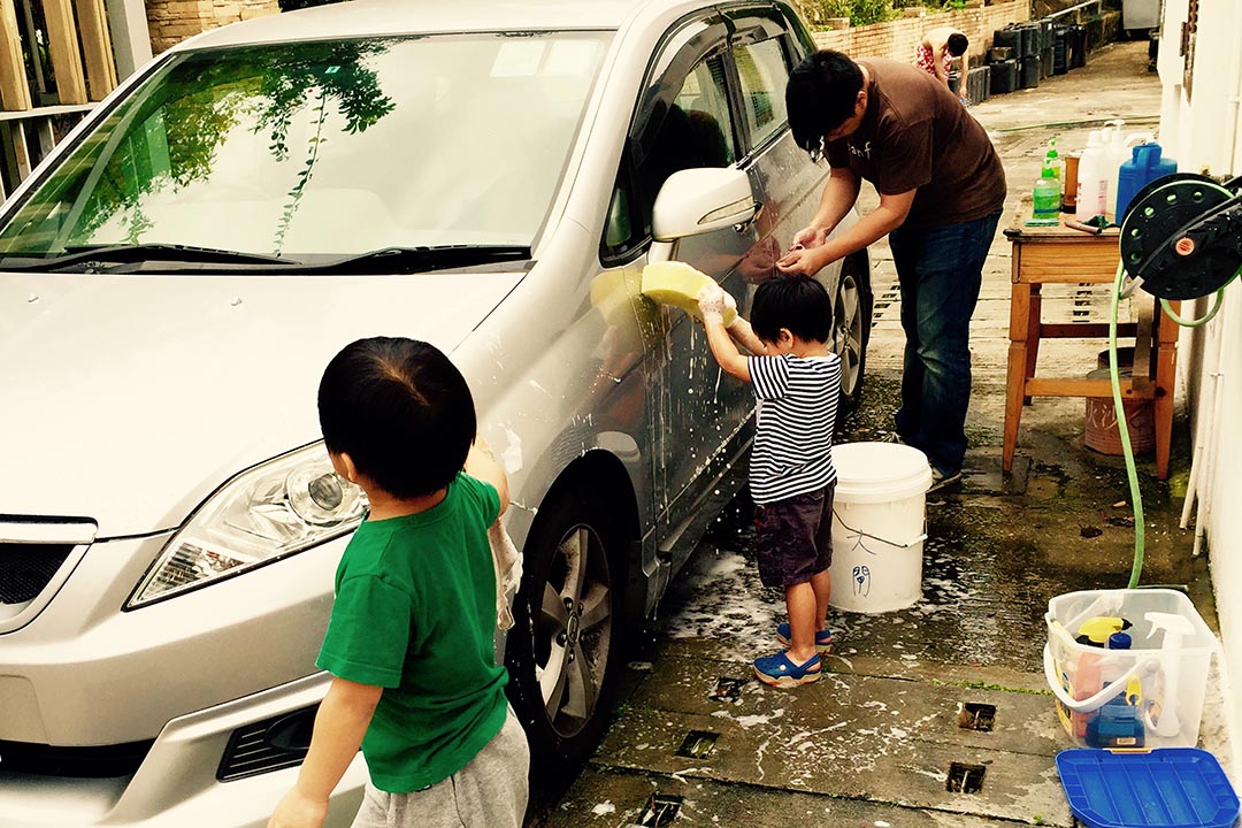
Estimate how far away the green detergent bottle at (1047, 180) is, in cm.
518.0
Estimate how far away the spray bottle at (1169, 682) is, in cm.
341.6
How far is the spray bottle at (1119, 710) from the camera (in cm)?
341.2
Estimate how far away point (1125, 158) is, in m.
5.027
